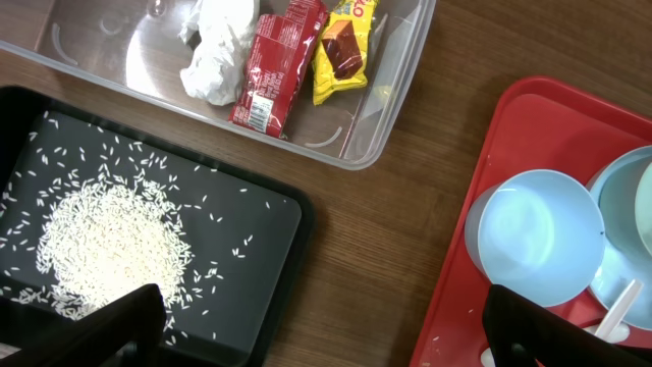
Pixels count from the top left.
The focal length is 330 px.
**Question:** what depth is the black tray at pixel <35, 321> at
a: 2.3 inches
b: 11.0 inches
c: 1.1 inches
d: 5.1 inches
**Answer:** b

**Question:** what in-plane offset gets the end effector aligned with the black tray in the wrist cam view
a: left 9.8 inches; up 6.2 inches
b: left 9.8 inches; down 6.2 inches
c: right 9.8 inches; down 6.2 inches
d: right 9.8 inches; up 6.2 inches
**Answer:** b

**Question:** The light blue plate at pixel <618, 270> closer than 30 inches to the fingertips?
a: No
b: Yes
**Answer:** b

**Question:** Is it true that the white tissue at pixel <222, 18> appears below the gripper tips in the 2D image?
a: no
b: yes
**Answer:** a

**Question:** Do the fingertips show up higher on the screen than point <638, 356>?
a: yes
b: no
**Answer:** a

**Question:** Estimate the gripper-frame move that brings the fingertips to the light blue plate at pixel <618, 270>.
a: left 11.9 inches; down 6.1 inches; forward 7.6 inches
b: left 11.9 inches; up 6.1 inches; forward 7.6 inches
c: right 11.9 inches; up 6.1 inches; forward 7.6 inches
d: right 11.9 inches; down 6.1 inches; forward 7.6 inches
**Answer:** d

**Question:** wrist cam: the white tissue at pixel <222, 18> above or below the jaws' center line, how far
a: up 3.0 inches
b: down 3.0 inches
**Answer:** a

